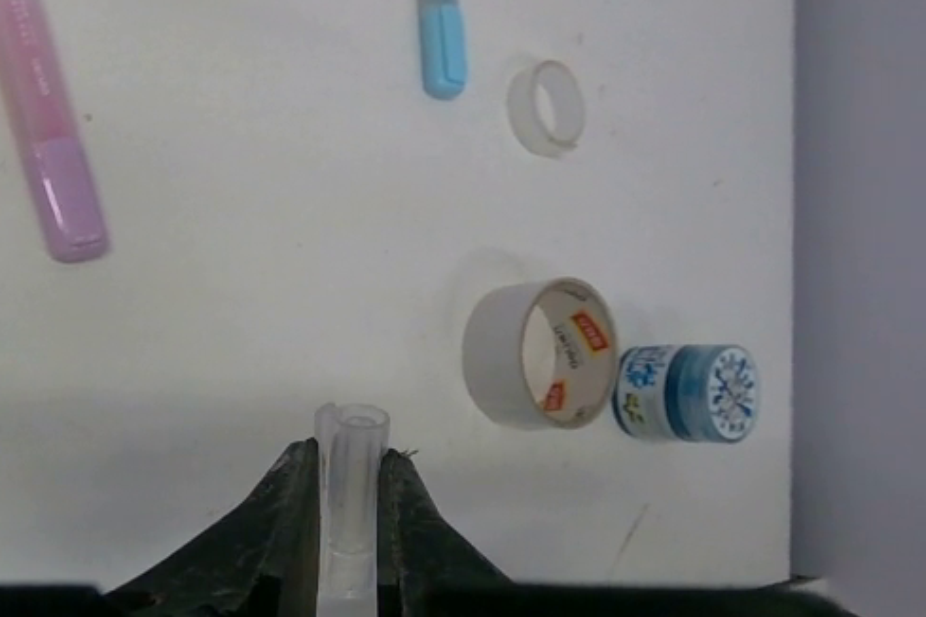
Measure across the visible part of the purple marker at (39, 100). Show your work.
Real size ≈ 2.2 cm
Edges: (10, 109), (67, 93)
Apparent size = sqrt((67 - 10)^2 + (109 - 93)^2) = 59 px
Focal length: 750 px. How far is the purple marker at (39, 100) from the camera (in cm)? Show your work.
Depth = focal length * real size / apparent size = 750 * 2.2 / 59 = 28.0 cm
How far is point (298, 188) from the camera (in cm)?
36.4
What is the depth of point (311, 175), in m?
0.37
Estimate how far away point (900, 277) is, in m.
0.62
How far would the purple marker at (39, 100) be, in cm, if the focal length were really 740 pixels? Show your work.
Depth = focal length * real size / apparent size = 740 * 2.2 / 59 = 27.6 cm
